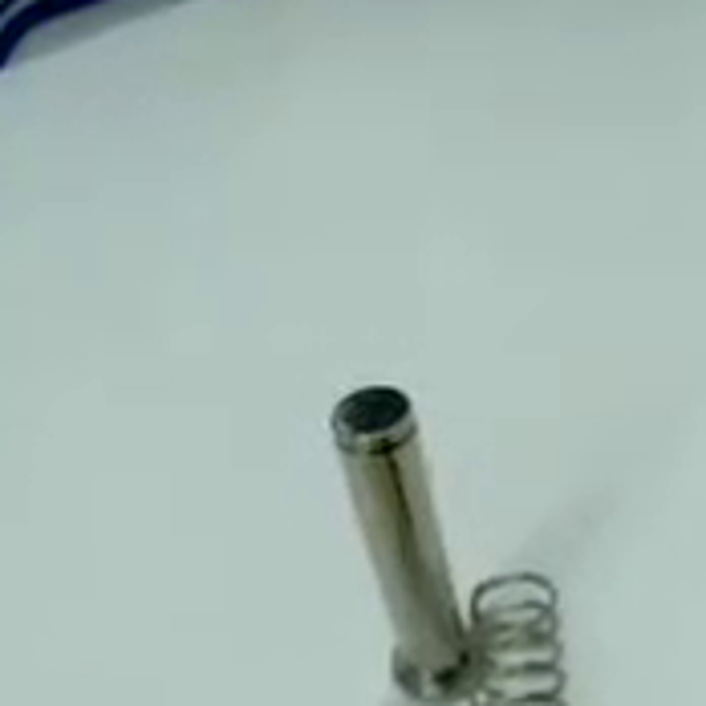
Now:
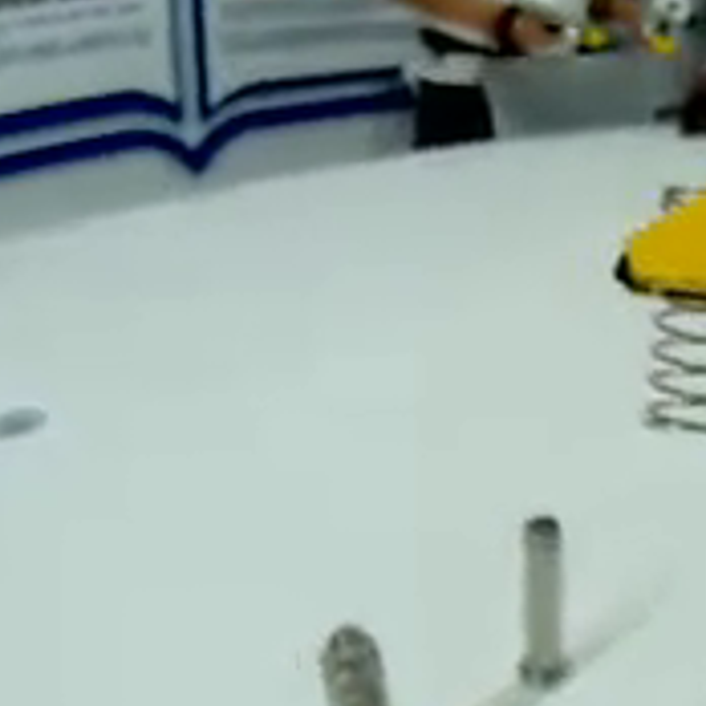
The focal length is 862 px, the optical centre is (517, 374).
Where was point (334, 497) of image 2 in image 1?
[85, 414]
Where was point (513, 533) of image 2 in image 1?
[350, 418]
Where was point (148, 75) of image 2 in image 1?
out of view
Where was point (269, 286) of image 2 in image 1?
[30, 157]
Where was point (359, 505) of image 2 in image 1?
[118, 420]
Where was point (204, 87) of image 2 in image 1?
out of view
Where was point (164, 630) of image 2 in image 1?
out of view
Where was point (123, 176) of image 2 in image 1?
out of view
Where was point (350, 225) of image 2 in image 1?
[130, 73]
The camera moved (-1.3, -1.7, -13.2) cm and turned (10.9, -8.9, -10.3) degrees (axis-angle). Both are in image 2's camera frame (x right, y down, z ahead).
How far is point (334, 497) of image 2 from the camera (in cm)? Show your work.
In image 1: (85, 414)
Lens distortion: too large to triangulate
Depth ≈ 37.2 cm
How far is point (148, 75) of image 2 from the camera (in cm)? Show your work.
In image 1: out of view, so can't triangulate
Depth ≈ 204.0 cm
